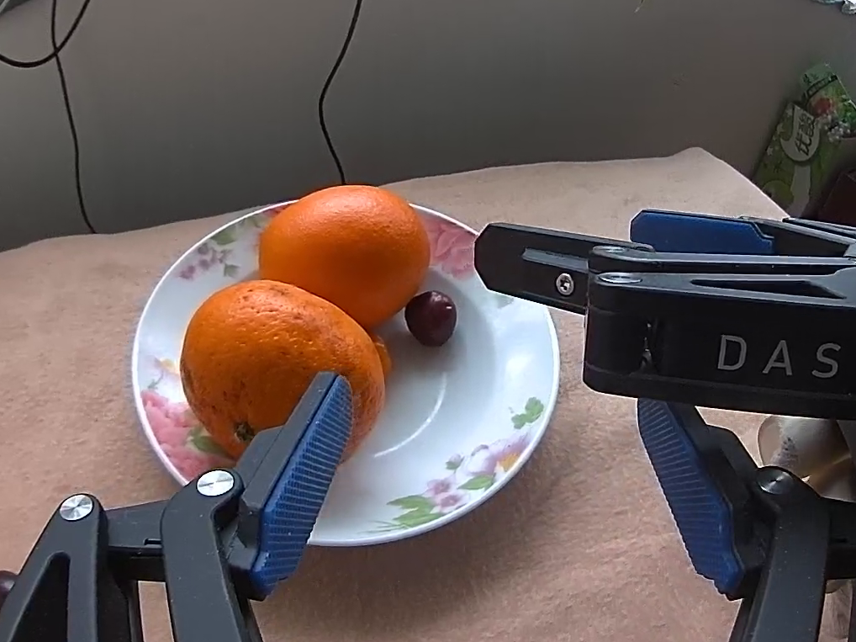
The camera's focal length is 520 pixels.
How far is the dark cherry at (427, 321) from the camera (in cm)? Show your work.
Physical size ≈ 2.4 cm
Edge pixels: (413, 336), (451, 298)
Size in the image = √((451 - 413)² + (336 - 298)²) = 54 px
Distance = focal length · physical size / size in the image = 520 · 2.4 / 54 = 23.1 cm
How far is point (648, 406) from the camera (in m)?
0.105
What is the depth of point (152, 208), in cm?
38.3
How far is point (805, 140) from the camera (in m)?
0.698
